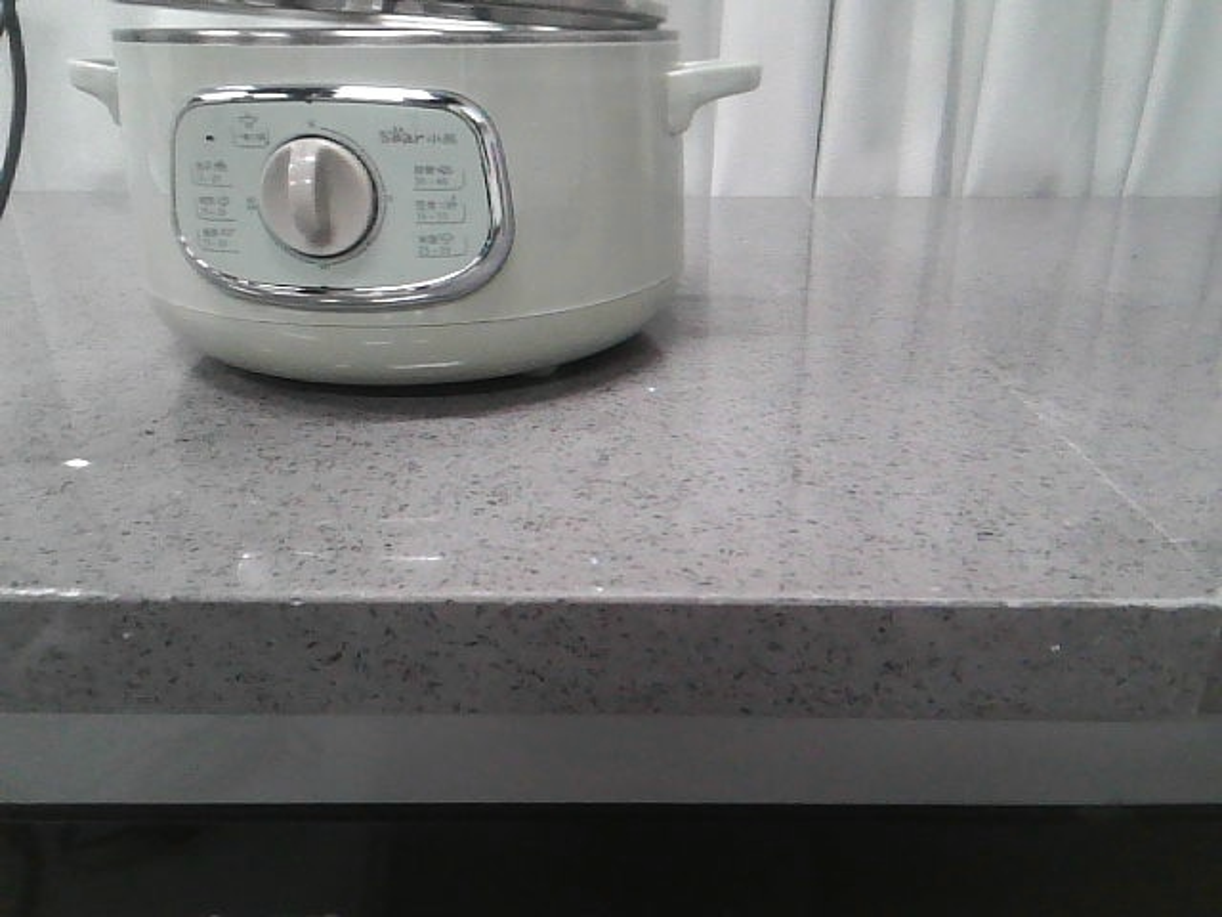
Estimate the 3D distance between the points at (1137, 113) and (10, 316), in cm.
104.2
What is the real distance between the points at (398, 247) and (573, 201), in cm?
6.9
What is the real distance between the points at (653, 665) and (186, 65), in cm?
26.0
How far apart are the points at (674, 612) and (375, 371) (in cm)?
16.3
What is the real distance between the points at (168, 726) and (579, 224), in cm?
22.1
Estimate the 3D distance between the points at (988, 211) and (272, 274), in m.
0.697
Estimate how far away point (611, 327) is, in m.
0.383
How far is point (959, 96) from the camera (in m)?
0.833
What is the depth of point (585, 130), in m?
0.346
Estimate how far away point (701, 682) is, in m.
0.260
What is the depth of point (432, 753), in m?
0.295
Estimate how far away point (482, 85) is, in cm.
32.1
